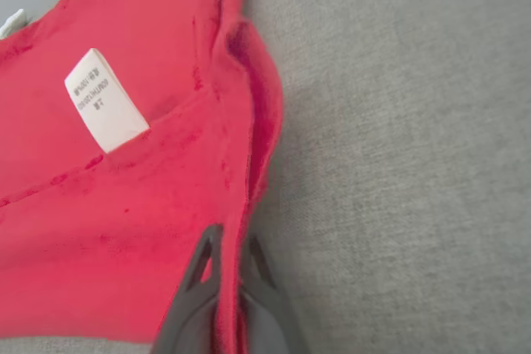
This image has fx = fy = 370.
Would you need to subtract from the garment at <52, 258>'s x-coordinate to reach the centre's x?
no
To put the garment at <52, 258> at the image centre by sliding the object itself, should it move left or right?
right
